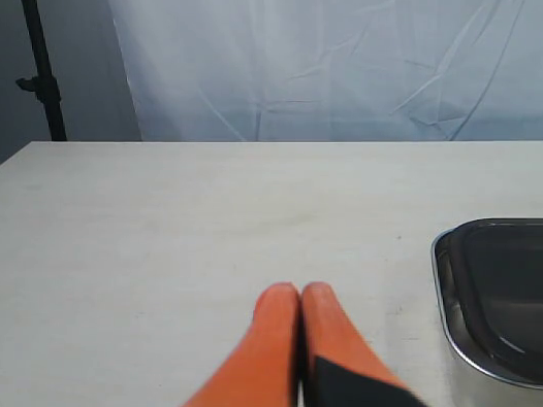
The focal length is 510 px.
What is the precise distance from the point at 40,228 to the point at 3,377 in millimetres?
201

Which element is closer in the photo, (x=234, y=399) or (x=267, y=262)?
(x=234, y=399)

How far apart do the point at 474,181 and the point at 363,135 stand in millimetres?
217

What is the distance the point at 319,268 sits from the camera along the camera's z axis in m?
0.445

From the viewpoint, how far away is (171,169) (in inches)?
25.12

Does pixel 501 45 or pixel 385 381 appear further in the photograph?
pixel 501 45

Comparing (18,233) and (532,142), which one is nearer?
(18,233)

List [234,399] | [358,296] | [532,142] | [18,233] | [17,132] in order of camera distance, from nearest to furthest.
[234,399] → [358,296] → [18,233] → [532,142] → [17,132]

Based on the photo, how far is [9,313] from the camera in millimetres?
420

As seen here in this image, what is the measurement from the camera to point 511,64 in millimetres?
664

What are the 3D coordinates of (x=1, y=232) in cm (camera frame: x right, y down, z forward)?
(-27.0, 2.9, 52.9)

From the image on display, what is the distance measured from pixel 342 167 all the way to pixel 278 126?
0.591ft

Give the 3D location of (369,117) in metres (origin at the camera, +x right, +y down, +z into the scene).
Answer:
(0.142, -0.125, 0.730)

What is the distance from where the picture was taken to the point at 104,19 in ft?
2.355

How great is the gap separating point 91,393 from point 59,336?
0.222ft

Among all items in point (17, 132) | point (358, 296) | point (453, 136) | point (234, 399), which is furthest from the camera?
point (17, 132)

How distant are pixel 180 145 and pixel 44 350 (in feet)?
1.218

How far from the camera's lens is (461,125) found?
718 millimetres

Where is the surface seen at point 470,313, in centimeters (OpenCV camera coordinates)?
(11.4, 6.3, 29.0)

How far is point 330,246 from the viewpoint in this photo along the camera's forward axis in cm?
47.1

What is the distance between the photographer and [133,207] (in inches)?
21.99

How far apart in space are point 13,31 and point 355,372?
860 millimetres

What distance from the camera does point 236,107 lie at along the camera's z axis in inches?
29.81
